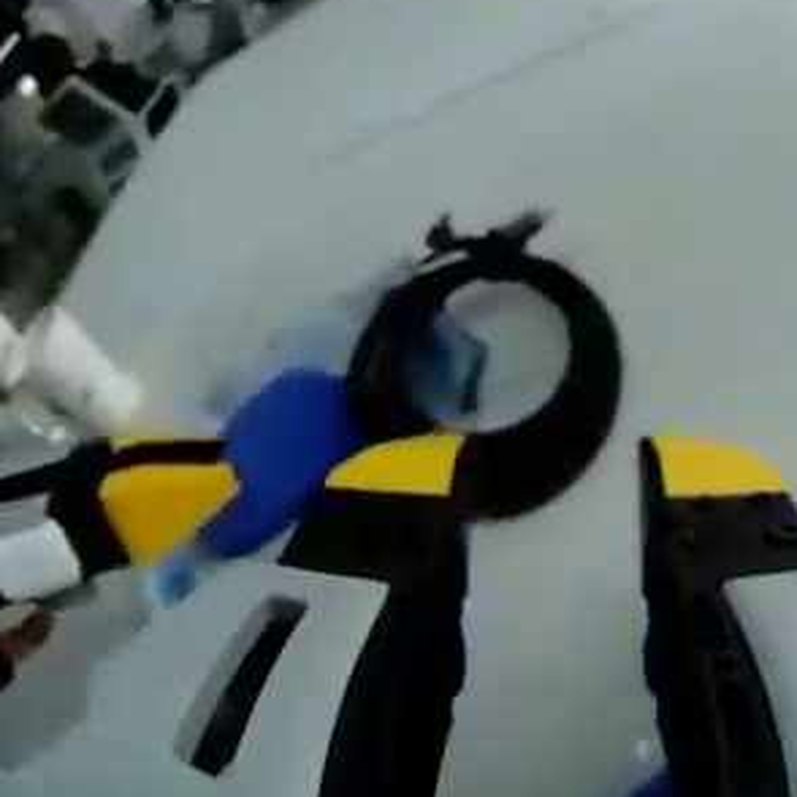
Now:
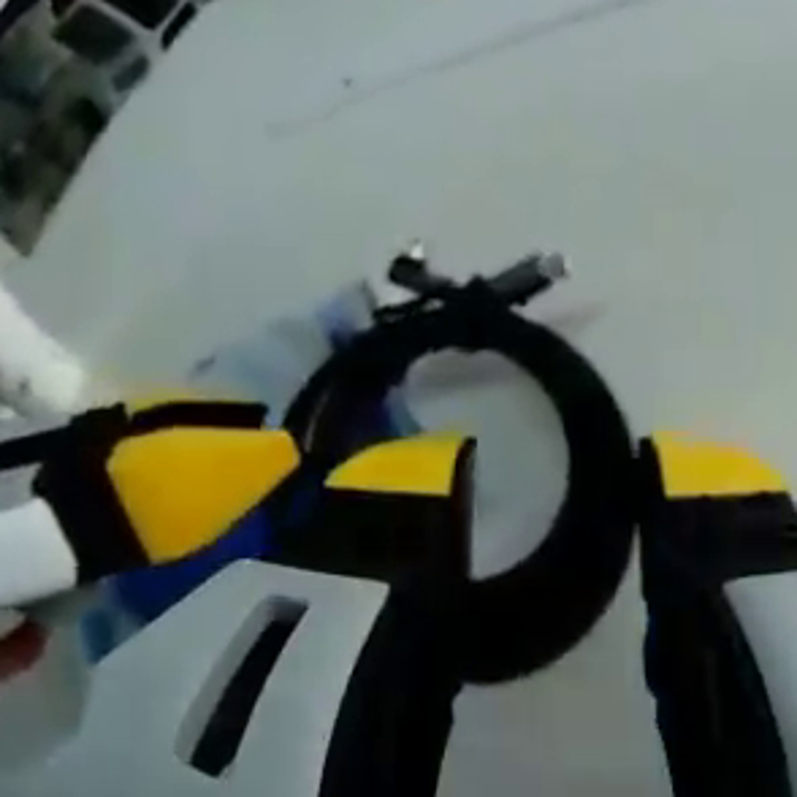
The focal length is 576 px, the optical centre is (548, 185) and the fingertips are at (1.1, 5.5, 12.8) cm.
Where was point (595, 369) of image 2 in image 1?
[599, 301]
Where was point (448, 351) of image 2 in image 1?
[475, 282]
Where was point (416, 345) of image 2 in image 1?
[454, 277]
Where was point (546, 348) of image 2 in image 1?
[556, 279]
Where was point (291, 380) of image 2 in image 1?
[348, 336]
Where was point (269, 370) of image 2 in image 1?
[328, 332]
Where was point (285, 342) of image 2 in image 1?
[340, 309]
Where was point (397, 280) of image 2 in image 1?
[432, 243]
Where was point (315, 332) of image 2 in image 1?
[365, 297]
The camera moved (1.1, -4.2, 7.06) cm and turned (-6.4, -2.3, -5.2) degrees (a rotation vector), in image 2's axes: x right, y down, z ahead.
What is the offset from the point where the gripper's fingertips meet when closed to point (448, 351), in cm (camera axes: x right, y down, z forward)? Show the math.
Same point in image 1: (475, 282)
Lens distortion: small
Corrected for the turn = (475, 282) rotated by (6.4, 2.3, 5.2) degrees = (494, 211)
Parallax in y = 211 - 351 = -140 px
Pixels from centre = 211 - 185 = 26 px
Depth = (focal length * move down - pixels from centre * move ahead) / parallax = (576 * (-4.2) - 26 * 7.06) / (-140) = (-2419.2 - 183.56) / (-140) = -2602.76 / (-140) = 18.6 cm
Right of the camera ≈ -3.4 cm
Down from the camera ≈ 5.6 cm
From the fingertips = (right, down, depth) - fingertips = (-3.4, 5.6, 18.6) - (1.1, 5.5, 12.8) = (-4.5, 0.1, 5.8) cm
Between the fingers? no
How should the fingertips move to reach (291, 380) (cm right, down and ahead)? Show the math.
Same point in image 1: (348, 336)
Lens distortion: too large to triangulate
Estimated depth ≈ 18.5 cm
Right of the camera ≈ -9.3 cm
Down from the camera ≈ 7.1 cm
From the fingertips = (right, down, depth) - fingertips = (-9.3, 7.1, 18.5) - (1.1, 5.5, 12.8) = (-10.4, 1.6, 5.7) cm
Between the fingers? no
